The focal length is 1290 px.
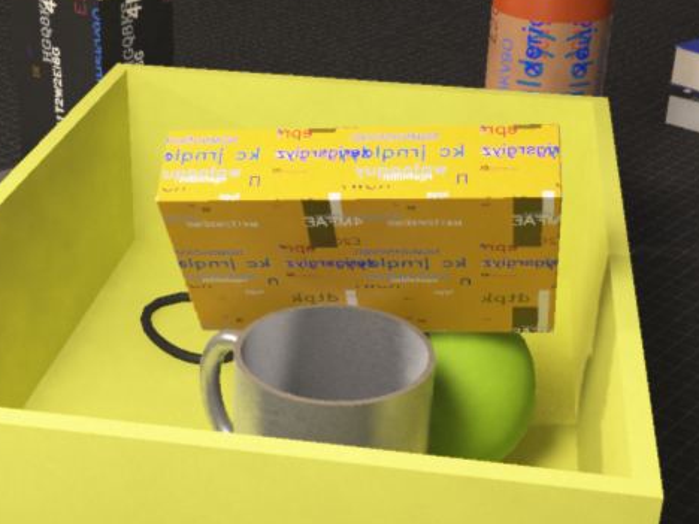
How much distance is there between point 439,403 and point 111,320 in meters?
0.25

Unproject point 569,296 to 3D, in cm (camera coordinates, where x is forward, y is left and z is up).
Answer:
(79.8, -13.4, -2.1)

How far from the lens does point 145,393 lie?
26.71 inches

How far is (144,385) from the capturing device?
68.5cm

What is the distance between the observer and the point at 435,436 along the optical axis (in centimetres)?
58.7

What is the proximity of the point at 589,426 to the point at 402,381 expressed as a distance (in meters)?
0.09

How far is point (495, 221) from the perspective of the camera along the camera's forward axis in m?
0.52

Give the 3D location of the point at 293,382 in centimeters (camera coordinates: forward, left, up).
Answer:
(58.1, 2.5, -5.4)

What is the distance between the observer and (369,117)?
0.79 meters

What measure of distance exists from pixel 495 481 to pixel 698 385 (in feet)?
1.06

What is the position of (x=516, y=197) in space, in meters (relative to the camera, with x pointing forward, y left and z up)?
(0.502, -0.064, 0.025)

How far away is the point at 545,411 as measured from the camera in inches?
26.72

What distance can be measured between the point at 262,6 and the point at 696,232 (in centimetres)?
64.4

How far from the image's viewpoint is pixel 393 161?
517mm

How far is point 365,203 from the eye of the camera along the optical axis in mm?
511

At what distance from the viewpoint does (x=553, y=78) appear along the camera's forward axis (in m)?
0.82
